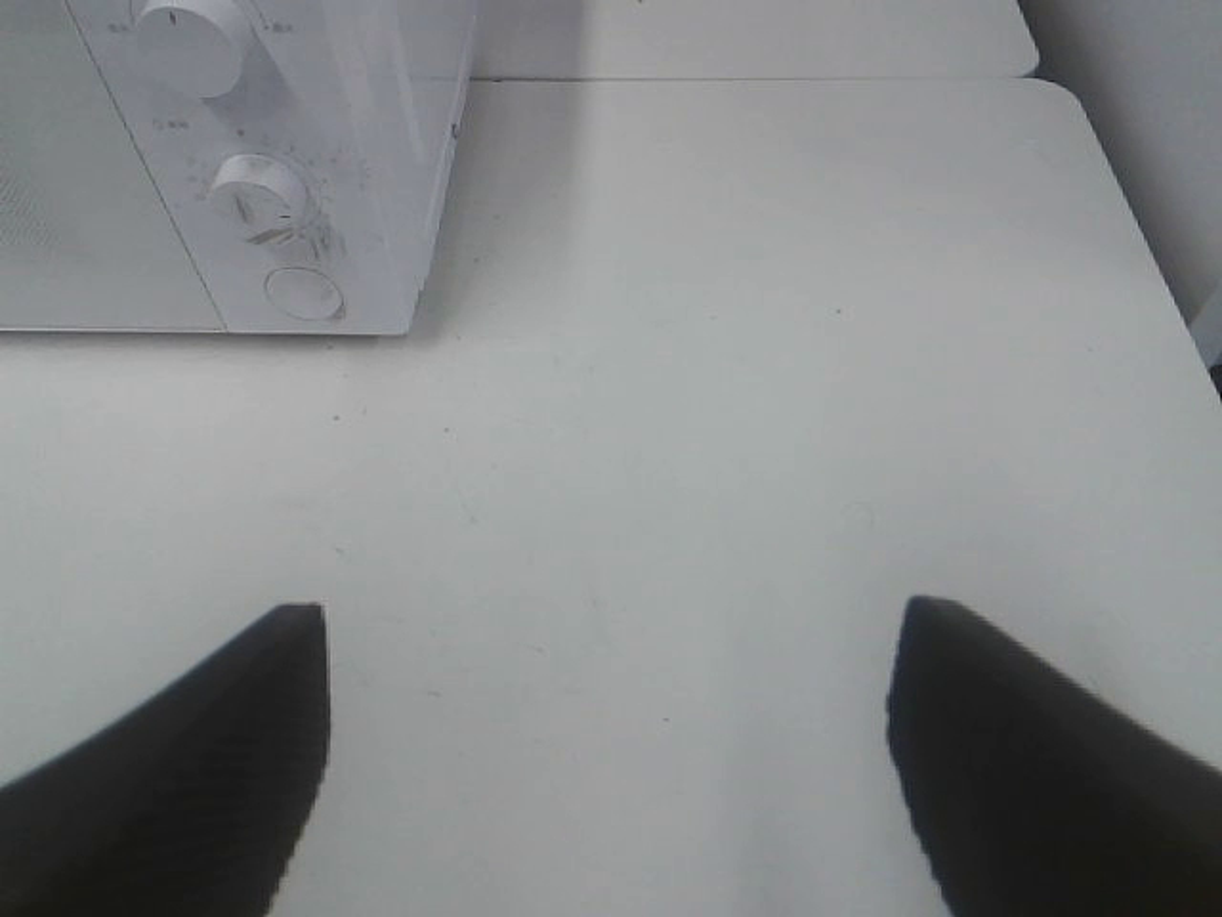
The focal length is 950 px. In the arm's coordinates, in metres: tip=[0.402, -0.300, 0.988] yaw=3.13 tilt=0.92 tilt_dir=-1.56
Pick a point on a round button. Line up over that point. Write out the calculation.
Round button: at (308, 295)
Where the gripper would land: (610, 897)
Offset right in the picture ~ -0.145 m
Offset up in the picture ~ 0.258 m
Picture right, in the arm's axes = (cos(yaw), sin(yaw)) = (cos(3.13), sin(3.13)) = (-1.000, 0.012)
Picture up, in the arm's axes = (-sin(yaw), cos(yaw)) = (-0.012, -1.000)
Move = offset right * picture right + offset up * picture up = -0.145 * (-1.000, 0.012) + 0.258 * (-0.012, -1.000) = (0.142, -0.260) m
Target = tip + move = (0.402, -0.300) + (0.142, -0.260) = (0.544, -0.560) m
Length of the move = sqrt(0.142**2 + (-0.260)**2) = 0.296 m
Already lined up (within 0.02 m)? 0.296 >= 0.02, so no
